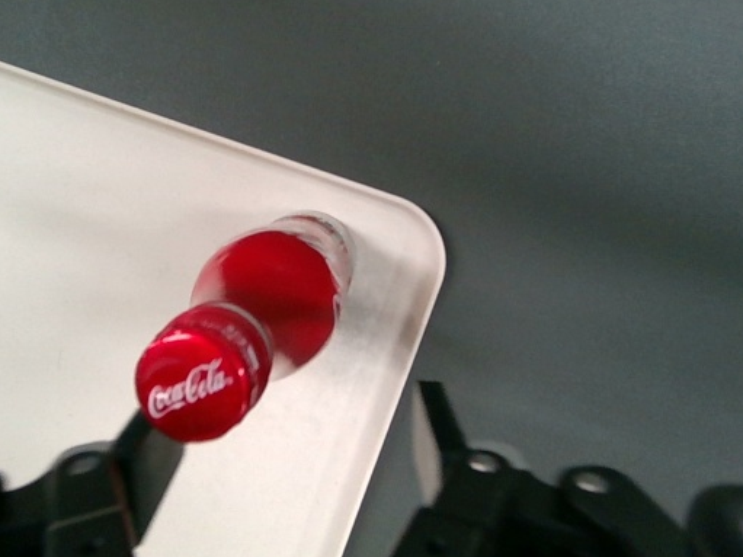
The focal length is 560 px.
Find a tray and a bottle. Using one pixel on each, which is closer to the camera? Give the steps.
Tray: pixel (39, 218), depth ~ 32.0 cm
Bottle: pixel (269, 291), depth ~ 18.3 cm
Depths: 18.3 < 32.0
Closer to the camera: bottle
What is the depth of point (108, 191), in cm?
31.7
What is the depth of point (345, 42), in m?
0.305
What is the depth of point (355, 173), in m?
0.308
